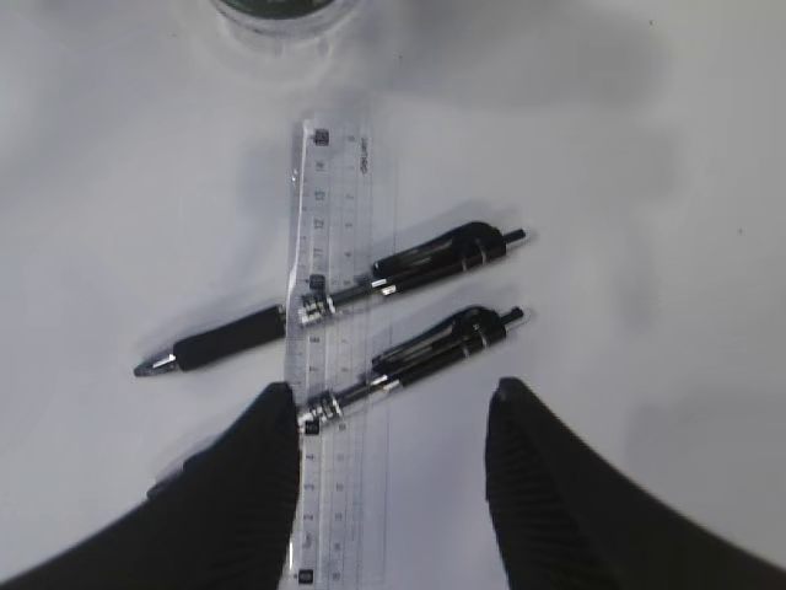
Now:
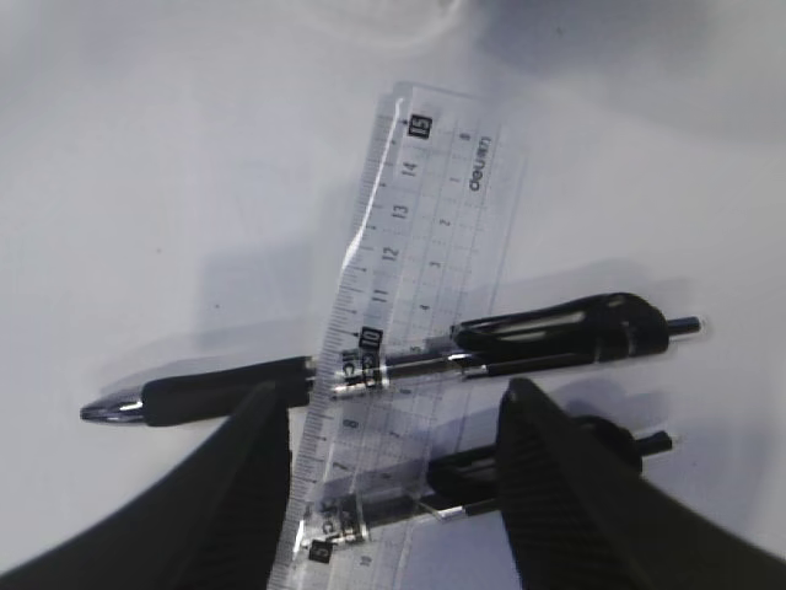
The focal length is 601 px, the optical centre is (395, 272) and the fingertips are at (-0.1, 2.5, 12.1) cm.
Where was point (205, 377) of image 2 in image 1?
[214, 331]
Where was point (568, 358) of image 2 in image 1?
[447, 270]
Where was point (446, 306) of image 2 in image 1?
[361, 251]
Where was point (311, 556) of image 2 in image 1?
[306, 431]
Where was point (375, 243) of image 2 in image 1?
[307, 219]
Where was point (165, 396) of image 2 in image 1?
[188, 347]
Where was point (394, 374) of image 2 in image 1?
[337, 303]
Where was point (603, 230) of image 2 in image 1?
[455, 183]
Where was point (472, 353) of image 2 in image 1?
[385, 280]
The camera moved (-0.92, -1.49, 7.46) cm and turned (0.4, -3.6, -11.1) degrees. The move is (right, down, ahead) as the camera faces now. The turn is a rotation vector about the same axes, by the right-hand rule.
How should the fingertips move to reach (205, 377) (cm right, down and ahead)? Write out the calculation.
Match in image 1: (214, 331)
Lens distortion: small
Without the rotation = (214, 331) rotated by (-0.4, 3.6, 11.1) degrees = (246, 302)
Disparity in y = 302 - 377 = -75 px
Pixels from centre = 302 - 272 = 30 px
Depth = (focal length × move down - pixels from centre × move ahead) / disparity = (601 × (-1.49) - 30 × 7.46) / (-75) = (-895.49 - 223.8) / (-75) = -1119.29 / (-75) = 14.9 cm
Right of the camera = (x - centre x) × depth / focal length = (205 - 395) × 14.9 / 601 = -4.7 cm
Down from the camera = (y - centre y) × depth / focal length = (377 - 272) × 14.9 / 601 = 2.6 cm
Offset = (right, down, depth) - fingertips = (-4.7, 2.6, 14.9) - (-0.1, 2.5, 12.1) = (-4.6, 0.1, 2.8) cm
If I closed now, would that point be between the fingertips? no
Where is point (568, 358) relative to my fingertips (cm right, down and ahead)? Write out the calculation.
Match in image 1: (447, 270)
Lens distortion: small
Without the rotation = (447, 270) rotated by (-0.4, 3.6, 11.1) degrees = (484, 288)
Disparity in x = 484 - 568 = -84 px
Pixels from centre = 484 - 395 = 89 px
Depth = (focal length × move right - pixels from centre × move ahead) / disparity = (601 × (-0.92) - 89 × 7.46) / (-84) = (-552.92 - 663.94) / (-84) = -1216.86 / (-84) = 14.5 cm
Right of the camera = (x - centre x) × depth / focal length = (568 - 395) × 14.5 / 601 = 4.2 cm
Down from the camera = (y - centre y) × depth / focal length = (358 - 272) × 14.5 / 601 = 2.1 cm
Offset = (right, down, depth) - fingertips = (4.2, 2.1, 14.5) - (-0.1, 2.5, 12.1) = (4.3, -0.4, 2.4) cm
If I closed now, would that point be between the fingertips? no
